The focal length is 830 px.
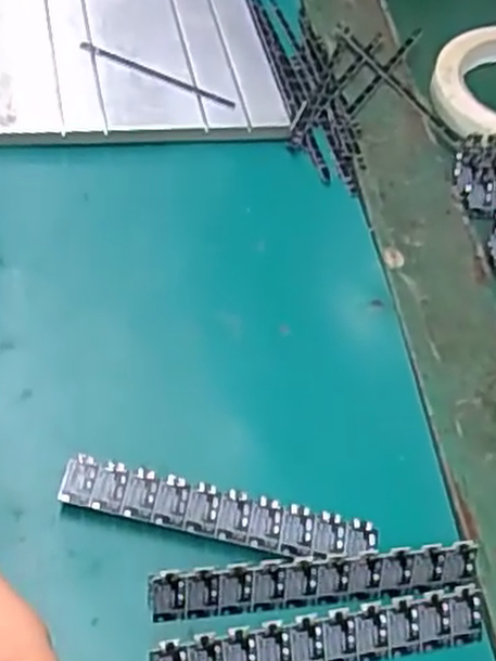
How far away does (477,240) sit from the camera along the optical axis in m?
0.405

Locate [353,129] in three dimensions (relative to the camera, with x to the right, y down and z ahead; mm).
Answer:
(51, -100, 440)

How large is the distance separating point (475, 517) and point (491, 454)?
30 millimetres

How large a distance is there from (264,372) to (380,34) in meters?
0.247

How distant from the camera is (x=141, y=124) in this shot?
0.410 m

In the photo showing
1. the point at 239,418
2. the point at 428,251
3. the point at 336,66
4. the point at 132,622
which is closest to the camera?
the point at 132,622

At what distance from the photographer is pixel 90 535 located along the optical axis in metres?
0.277

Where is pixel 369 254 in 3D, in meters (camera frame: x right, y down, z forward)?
(0.053, -0.033, 0.382)

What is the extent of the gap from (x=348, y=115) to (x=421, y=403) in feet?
0.583

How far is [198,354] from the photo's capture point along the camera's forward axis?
0.338 meters

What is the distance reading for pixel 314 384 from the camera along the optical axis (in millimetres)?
334

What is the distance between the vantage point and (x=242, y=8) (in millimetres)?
485

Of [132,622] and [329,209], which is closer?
[132,622]

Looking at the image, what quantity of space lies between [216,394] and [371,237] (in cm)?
11.4

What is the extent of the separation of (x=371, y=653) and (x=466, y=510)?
0.067 metres

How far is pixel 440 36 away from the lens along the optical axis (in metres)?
0.505

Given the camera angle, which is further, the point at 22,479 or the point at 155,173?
the point at 155,173

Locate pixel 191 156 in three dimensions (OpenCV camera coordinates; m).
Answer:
(-0.028, -0.083, 0.412)

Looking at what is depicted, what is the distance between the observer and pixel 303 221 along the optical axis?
0.393 metres

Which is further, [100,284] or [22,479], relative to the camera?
[100,284]

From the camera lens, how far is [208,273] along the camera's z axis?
0.361m

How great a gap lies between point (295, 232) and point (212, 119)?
7.9 cm

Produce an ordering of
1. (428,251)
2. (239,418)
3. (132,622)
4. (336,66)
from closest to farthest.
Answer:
(132,622)
(239,418)
(428,251)
(336,66)
